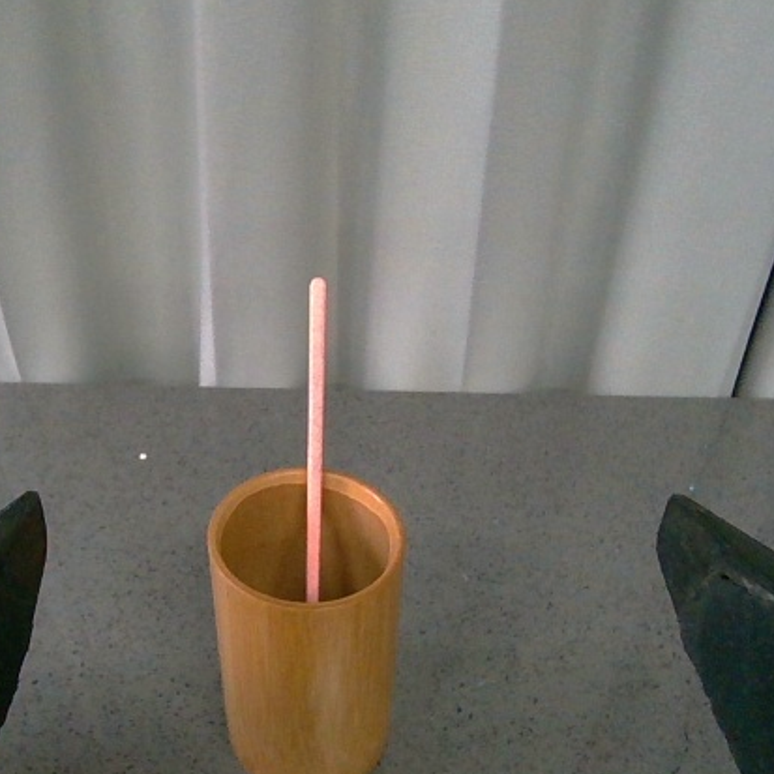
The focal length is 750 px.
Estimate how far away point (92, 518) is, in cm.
51.3
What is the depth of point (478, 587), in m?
0.456
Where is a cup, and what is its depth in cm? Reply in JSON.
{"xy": [306, 666], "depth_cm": 29.6}
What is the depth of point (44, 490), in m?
0.539
